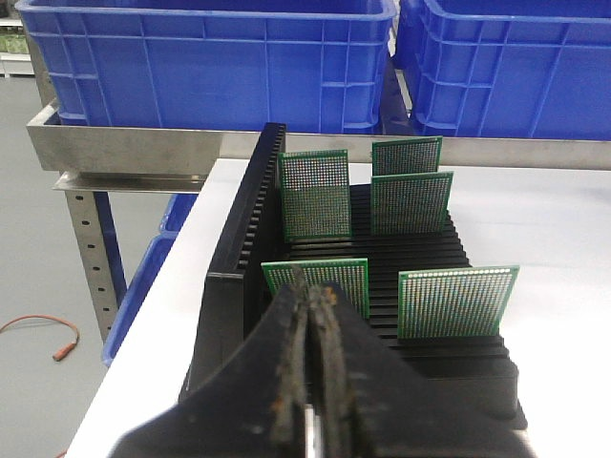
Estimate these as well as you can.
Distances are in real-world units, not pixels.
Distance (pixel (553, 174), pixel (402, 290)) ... 16 in.
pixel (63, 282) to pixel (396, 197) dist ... 53 in.
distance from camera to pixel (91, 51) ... 21 in.
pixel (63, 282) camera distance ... 56 in.
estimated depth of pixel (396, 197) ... 15 in.
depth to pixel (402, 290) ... 10 in.
